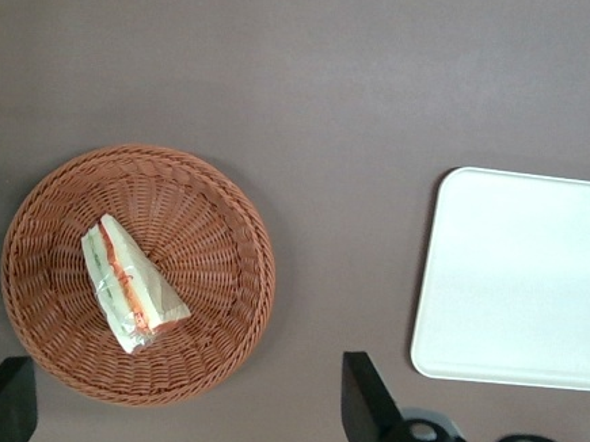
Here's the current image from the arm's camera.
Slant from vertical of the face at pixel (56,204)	34°
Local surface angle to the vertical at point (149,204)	89°
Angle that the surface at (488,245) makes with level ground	0°
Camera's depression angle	76°
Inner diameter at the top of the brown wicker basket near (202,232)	0.276 m
